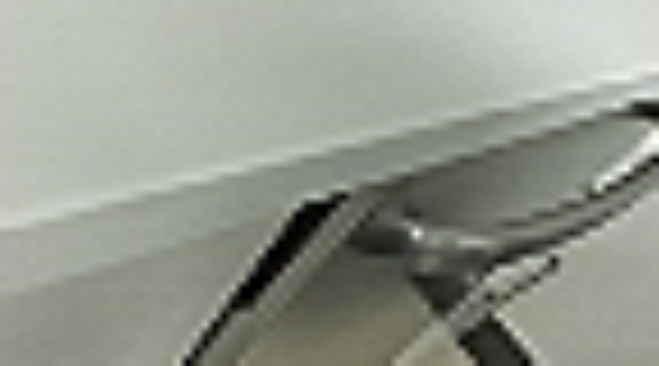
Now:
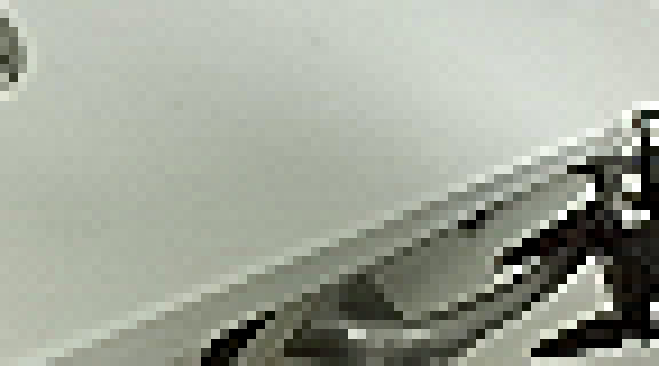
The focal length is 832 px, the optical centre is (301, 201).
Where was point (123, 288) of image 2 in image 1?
[214, 147]
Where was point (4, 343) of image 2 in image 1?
[114, 176]
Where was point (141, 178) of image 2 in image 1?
[230, 58]
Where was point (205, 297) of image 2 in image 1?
[285, 166]
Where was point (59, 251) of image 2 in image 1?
[159, 110]
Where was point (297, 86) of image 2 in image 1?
out of view
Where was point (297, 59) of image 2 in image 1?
out of view
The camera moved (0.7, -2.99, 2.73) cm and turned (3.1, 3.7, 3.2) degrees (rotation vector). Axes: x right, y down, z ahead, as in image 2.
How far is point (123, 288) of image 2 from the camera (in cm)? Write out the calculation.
In image 1: (214, 147)
Lens distortion: small
With the camera's turn undone = (214, 147) rotated by (-3.1, -3.7, -3.2) degrees = (158, 198)
Disparity in y = 198 - 288 = -90 px
Pixels from centre = 198 - 201 = -3 px
Depth = (focal length * move down - pixels from centre * move ahead) / disparity = (832 * (-2.99) - (-3) * 2.73) / (-90) = (-2487.68 - (-8.19)) / (-90) = -2479.49 / (-90) = 27.5 cm
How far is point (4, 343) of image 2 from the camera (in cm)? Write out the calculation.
In image 1: (114, 176)
Lens distortion: small
With the camera's turn undone = (114, 176) rotated by (-3.1, -3.7, -3.2) degrees = (57, 233)
Disparity in y = 233 - 343 = -110 px
Pixels from centre = 233 - 201 = 32 px
Depth = (focal length * move down - pixels from centre * move ahead) / disparity = (832 * (-2.99) - 32 * 2.73) / (-110) = (-2487.68 - 87.36) / (-110) = -2575.04 / (-110) = 23.4 cm
